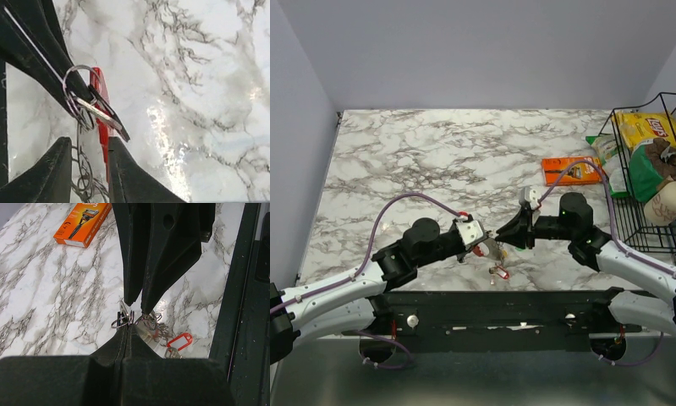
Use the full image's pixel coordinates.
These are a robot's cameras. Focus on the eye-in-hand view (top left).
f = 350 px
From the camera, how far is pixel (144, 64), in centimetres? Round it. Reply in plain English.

Looking through the camera, pixel (144, 64) is about 38 cm away.

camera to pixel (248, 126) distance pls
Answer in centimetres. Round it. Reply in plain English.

Looking through the camera, pixel (248, 126) is about 33 cm away.

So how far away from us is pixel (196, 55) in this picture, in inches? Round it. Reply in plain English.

Seen from the camera, pixel (196, 55) lies at a depth of 15 in.

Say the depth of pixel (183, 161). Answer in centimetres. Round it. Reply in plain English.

Seen from the camera, pixel (183, 161) lies at a depth of 32 cm.

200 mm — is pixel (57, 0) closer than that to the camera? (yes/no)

no

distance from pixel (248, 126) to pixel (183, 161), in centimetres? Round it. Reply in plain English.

The 3D distance between pixel (248, 126) and pixel (183, 161) comes to 7 cm.

